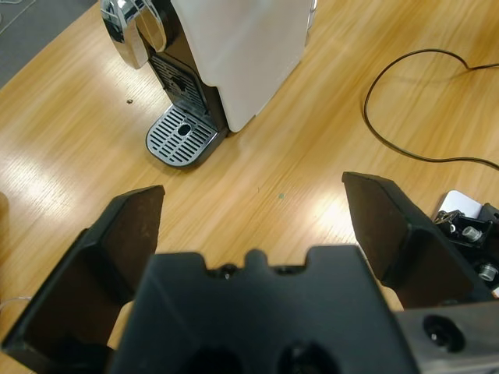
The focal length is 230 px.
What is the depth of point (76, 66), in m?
0.394
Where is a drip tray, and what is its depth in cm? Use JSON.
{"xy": [181, 139], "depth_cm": 31.2}
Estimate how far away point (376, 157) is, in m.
0.313
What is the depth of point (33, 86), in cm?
38.9
